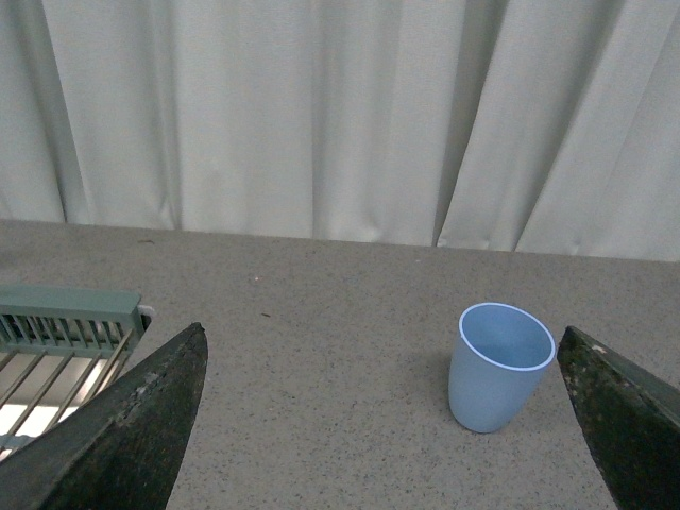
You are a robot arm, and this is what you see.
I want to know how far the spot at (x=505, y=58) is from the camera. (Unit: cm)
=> 51.2 centimeters.
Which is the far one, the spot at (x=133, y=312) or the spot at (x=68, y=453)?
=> The spot at (x=133, y=312).
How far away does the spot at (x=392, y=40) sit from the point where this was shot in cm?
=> 51.7 centimeters.
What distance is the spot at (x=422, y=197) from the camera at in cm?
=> 62.6 centimeters.
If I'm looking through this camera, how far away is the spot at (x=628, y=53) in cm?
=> 50.0 centimeters.
